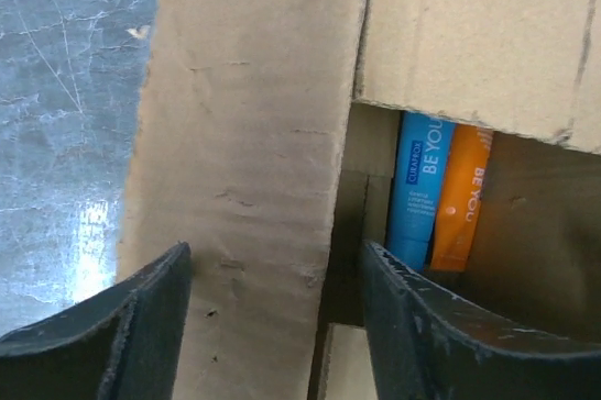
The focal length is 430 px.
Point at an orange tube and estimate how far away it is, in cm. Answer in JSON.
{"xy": [461, 210], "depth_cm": 30.3}
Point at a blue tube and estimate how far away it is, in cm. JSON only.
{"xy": [419, 193], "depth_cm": 30.4}
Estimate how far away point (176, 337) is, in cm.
13.1
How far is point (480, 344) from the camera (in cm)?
6.6
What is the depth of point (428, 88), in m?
0.135
